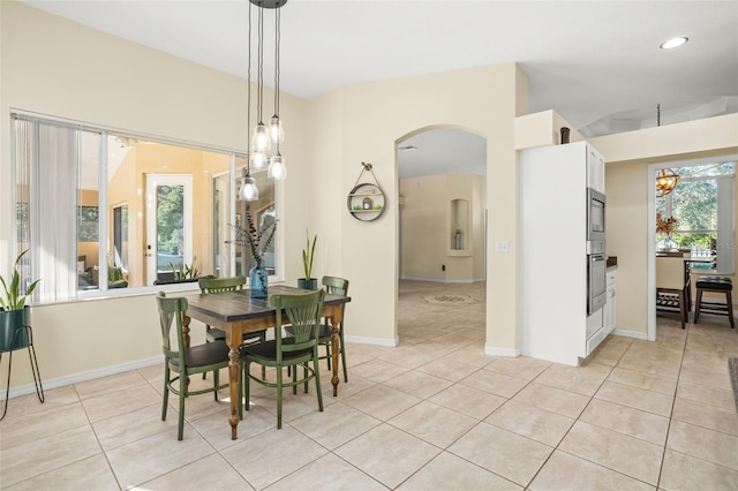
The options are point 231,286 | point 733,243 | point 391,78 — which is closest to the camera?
point 231,286

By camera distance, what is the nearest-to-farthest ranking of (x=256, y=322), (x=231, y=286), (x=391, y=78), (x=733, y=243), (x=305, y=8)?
1. (x=256, y=322)
2. (x=305, y=8)
3. (x=231, y=286)
4. (x=391, y=78)
5. (x=733, y=243)

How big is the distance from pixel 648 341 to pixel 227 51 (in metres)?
5.46

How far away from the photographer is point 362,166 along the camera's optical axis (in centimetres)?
434

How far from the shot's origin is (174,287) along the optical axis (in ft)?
12.6

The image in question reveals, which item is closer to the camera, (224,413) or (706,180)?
(224,413)

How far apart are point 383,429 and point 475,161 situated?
23.3ft

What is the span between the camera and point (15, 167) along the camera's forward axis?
287 centimetres

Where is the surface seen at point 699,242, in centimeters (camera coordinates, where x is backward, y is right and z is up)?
(-711, 626, 5)

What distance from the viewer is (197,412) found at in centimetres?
260

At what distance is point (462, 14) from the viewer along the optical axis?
2.98m

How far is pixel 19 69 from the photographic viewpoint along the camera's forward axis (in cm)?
284

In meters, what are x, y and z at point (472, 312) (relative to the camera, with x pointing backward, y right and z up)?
(-6.00, 1.65, -1.08)

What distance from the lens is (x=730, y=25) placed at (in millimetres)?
3088

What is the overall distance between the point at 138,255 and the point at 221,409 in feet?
6.74

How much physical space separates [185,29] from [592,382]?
455 cm

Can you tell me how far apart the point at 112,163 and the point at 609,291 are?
211 inches

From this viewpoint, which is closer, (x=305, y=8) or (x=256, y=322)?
(x=256, y=322)

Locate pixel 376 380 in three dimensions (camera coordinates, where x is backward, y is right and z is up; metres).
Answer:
(-3.17, 0.06, -1.14)

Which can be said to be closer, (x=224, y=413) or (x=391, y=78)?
(x=224, y=413)

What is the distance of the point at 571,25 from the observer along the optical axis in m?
3.12

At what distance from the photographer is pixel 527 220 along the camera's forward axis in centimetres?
379

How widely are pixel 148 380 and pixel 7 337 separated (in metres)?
1.01
